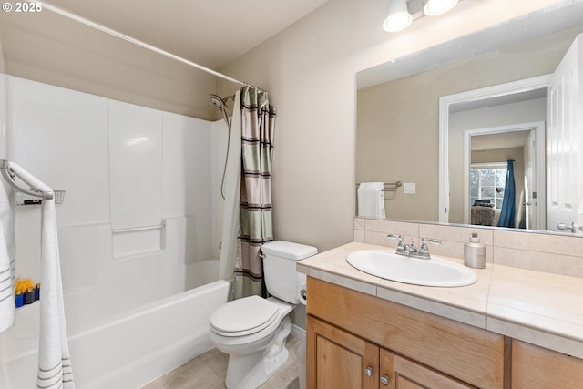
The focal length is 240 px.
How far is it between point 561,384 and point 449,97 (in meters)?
1.21

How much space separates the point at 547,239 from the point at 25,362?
2.43 metres

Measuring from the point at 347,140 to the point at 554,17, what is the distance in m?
1.02

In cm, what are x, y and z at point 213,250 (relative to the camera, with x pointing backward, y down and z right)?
(-268, 62, -86)

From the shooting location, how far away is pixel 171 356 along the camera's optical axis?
5.19ft

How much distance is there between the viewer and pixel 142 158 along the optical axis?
2.17m

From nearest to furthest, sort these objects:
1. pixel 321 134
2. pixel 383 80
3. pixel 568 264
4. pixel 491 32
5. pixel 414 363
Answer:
1. pixel 414 363
2. pixel 568 264
3. pixel 491 32
4. pixel 383 80
5. pixel 321 134

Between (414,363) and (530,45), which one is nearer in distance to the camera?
(414,363)

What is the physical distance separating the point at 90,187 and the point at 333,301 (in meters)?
2.02

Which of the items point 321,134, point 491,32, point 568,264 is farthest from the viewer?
point 321,134

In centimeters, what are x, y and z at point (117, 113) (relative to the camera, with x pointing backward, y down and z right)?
(-202, -68, -146)

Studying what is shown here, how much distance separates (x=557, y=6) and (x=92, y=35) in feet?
9.85

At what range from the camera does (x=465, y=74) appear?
1227 mm

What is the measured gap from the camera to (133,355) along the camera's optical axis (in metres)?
1.43

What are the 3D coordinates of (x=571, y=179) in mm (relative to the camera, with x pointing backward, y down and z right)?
(-977, -59, 1135)

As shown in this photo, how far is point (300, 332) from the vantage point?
1884 mm

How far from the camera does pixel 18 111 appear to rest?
162cm

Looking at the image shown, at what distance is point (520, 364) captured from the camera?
2.13 ft

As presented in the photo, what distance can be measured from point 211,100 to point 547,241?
2572mm

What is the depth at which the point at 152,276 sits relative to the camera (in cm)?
221

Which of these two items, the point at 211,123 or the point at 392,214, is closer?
the point at 392,214

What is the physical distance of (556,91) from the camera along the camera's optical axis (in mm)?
1011

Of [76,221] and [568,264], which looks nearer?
[568,264]
